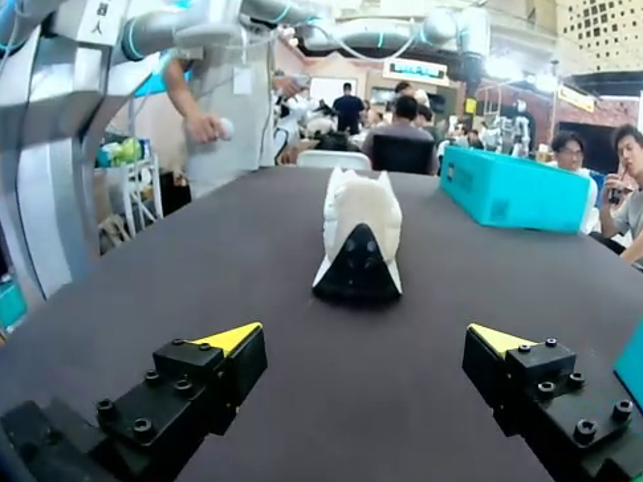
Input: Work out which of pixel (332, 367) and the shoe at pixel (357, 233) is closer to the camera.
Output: Pixel (332, 367).
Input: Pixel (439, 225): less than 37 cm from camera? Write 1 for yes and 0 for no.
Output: 0
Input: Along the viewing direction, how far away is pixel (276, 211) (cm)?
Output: 55.8 cm.
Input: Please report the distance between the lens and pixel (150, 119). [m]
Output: 2.399 m.
